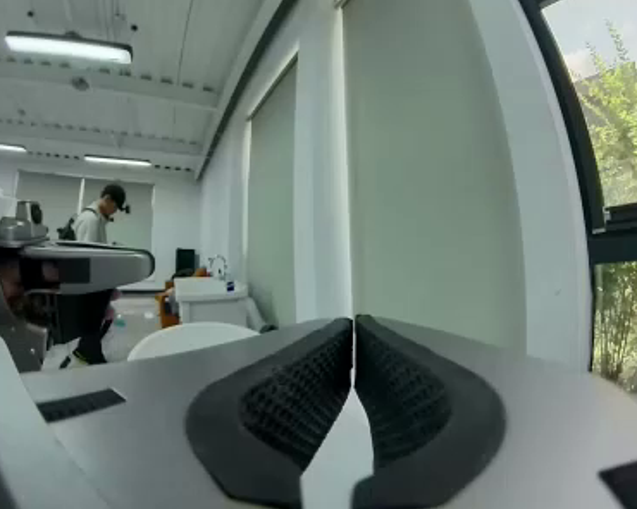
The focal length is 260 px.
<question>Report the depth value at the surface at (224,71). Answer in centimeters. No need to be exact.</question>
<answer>238 centimeters</answer>
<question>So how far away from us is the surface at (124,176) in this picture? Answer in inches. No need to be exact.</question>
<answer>178 inches</answer>
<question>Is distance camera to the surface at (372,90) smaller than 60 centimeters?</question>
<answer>no</answer>
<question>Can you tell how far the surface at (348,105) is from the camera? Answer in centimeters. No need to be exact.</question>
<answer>119 centimeters</answer>
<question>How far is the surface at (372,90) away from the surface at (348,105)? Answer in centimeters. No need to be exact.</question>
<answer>19 centimeters</answer>
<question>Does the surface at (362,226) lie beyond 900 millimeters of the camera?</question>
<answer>yes</answer>
